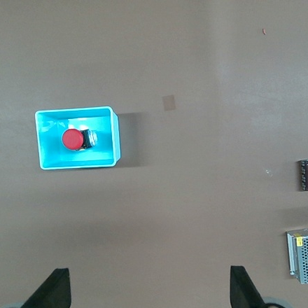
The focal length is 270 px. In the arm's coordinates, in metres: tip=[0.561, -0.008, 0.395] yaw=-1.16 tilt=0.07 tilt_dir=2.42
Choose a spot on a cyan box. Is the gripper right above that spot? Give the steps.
Cyan box: pixel (114, 140)
Where the gripper would land: (175, 178)
Error right in the picture ≈ -0.109 m
Error up in the picture ≈ 0.081 m
Picture right, in the arm's axes = (cos(yaw), sin(yaw)) = (cos(-1.16), sin(-1.16)) = (0.399, -0.917)
Picture up, in the arm's axes = (-sin(yaw), cos(yaw)) = (0.917, 0.399)
Move = error right × picture right + error up × picture up = -0.109 × (0.399, -0.917) + 0.081 × (0.917, 0.399) = (0.031, 0.132) m
Goal = tip + move = (0.561, -0.008) + (0.031, 0.132) = (0.592, 0.124) m
Length of the move = √(0.031² + 0.132²) = 0.136 m
Lined up (within 0.02 m)? 0.136 ≥ 0.02, so no
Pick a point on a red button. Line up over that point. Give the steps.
Red button: pixel (72, 138)
Where the gripper would land: (175, 178)
Error right in the picture ≈ -0.183 m
Error up in the picture ≈ 0.085 m
Picture right, in the arm's axes = (cos(yaw), sin(yaw)) = (cos(-1.16), sin(-1.16)) = (0.399, -0.917)
Picture up, in the arm's axes = (-sin(yaw), cos(yaw)) = (0.917, 0.399)
Move = error right × picture right + error up × picture up = -0.183 × (0.399, -0.917) + 0.085 × (0.917, 0.399) = (0.005, 0.202) m
Goal = tip + move = (0.561, -0.008) + (0.005, 0.202) = (0.566, 0.194) m
Length of the move = √(0.005² + 0.202²) = 0.202 m
Already lined up (within 0.02 m)? 0.202 ≥ 0.02, so no
